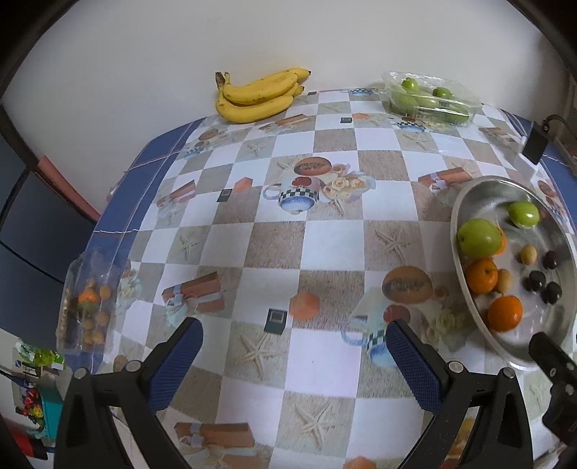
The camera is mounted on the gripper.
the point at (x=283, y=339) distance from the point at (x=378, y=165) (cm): 24.7
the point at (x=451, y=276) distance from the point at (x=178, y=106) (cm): 71.8
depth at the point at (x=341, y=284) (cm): 21.2
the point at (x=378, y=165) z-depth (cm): 26.8
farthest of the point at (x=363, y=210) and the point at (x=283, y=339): point at (x=363, y=210)
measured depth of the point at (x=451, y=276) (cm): 18.4
